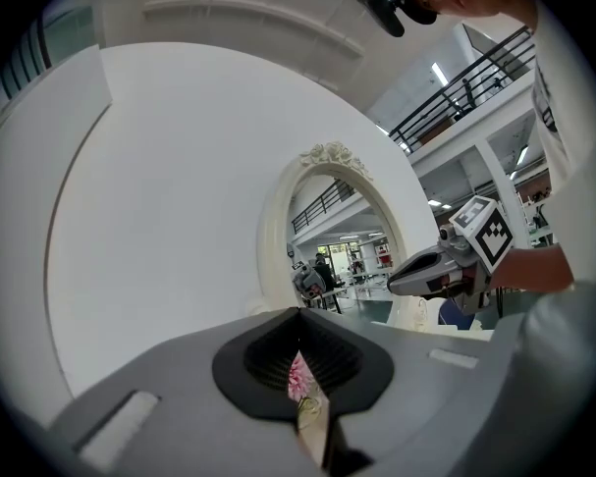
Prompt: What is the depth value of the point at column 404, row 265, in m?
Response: 0.217 metres

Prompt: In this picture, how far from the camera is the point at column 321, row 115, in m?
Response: 0.541 metres

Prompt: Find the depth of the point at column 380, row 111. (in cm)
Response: 341.7 centimetres

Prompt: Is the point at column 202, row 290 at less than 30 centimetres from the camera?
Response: yes

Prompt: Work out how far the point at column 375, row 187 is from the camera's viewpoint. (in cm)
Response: 49.5 centimetres

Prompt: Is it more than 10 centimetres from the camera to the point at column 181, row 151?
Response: yes

